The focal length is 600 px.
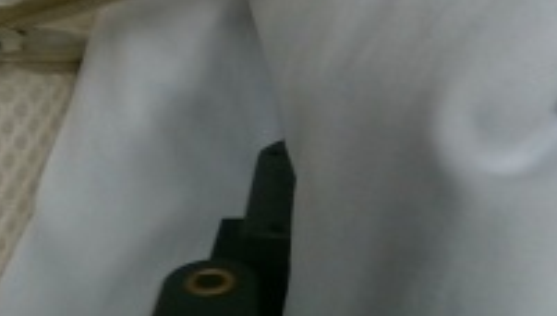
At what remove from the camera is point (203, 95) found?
4.40 inches

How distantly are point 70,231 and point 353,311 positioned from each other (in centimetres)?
6.0

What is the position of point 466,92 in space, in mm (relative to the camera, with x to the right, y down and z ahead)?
(19, -7, 61)

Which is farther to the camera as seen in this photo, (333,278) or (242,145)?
(242,145)

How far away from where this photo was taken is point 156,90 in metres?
0.109

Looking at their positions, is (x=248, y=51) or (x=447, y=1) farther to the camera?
(x=248, y=51)

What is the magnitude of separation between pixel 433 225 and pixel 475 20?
22mm

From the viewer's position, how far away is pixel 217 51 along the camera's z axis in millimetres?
111

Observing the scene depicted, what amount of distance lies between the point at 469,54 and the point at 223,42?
0.192ft

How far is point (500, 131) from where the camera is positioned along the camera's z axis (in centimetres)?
5.9

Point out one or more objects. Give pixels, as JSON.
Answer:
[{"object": "cloth", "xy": [455, 95]}]

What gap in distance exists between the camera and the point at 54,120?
4.39 inches

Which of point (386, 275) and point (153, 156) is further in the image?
point (153, 156)

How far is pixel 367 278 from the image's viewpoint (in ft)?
0.213

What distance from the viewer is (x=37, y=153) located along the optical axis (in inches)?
4.35

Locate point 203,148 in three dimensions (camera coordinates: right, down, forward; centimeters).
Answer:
(-1.4, -0.2, 11.3)

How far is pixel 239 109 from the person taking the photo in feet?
0.371

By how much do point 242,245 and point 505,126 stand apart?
0.130 ft
